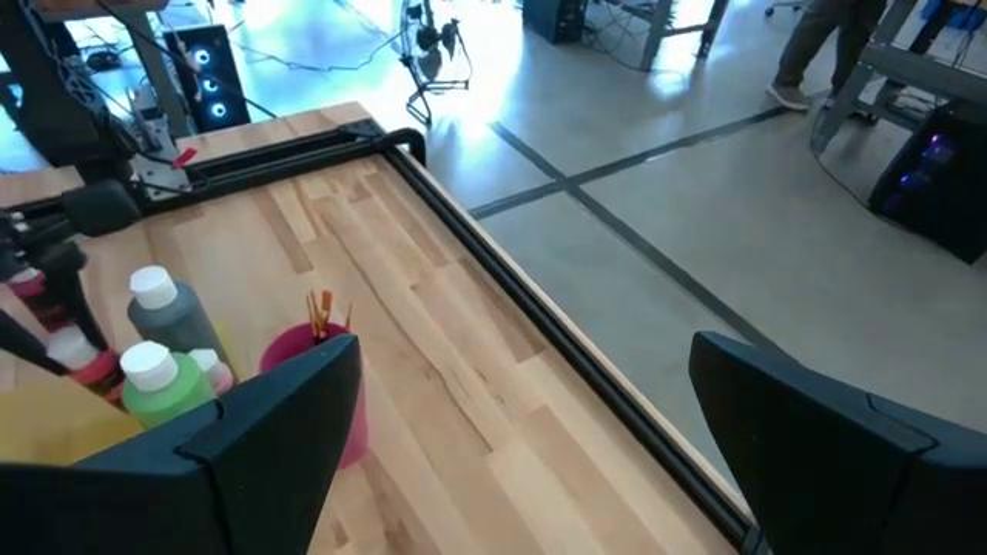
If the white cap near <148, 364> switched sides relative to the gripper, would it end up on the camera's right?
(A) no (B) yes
(B)
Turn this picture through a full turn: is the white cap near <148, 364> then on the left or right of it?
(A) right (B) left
(B)
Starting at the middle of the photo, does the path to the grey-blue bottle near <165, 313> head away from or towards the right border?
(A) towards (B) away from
(B)
